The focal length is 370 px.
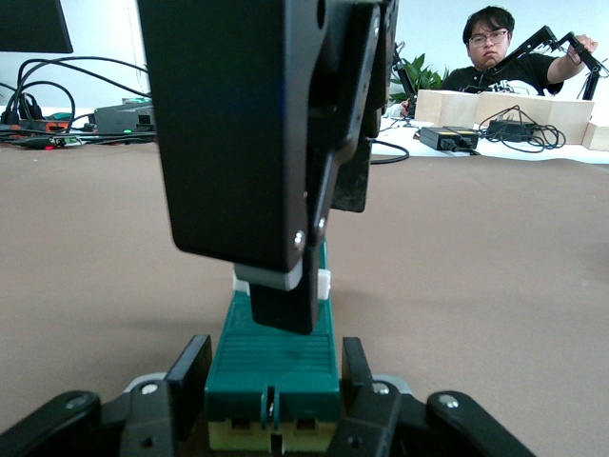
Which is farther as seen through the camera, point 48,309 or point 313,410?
point 48,309

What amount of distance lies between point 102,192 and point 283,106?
0.380 metres

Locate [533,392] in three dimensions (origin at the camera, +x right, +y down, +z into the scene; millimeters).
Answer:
(95, 67, 154)

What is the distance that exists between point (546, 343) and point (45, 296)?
0.272m

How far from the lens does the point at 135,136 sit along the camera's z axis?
2.034ft

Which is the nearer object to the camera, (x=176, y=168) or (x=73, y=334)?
(x=176, y=168)

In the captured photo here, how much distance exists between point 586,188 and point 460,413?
0.476m

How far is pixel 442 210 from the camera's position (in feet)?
1.186

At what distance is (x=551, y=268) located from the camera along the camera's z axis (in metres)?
0.257

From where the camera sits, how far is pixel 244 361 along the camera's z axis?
0.126 m

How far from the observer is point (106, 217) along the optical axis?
1.060 ft

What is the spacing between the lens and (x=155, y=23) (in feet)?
0.237

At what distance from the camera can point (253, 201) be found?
8.3 centimetres

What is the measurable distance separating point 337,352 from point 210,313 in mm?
72

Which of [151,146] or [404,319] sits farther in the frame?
[151,146]

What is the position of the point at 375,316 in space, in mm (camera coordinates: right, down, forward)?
(37, 46, 201)

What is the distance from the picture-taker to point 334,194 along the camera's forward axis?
19.0 centimetres

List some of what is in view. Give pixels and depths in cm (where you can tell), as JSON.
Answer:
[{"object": "white lever", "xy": [324, 282]}, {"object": "switch", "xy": [273, 347], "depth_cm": 13.1}]
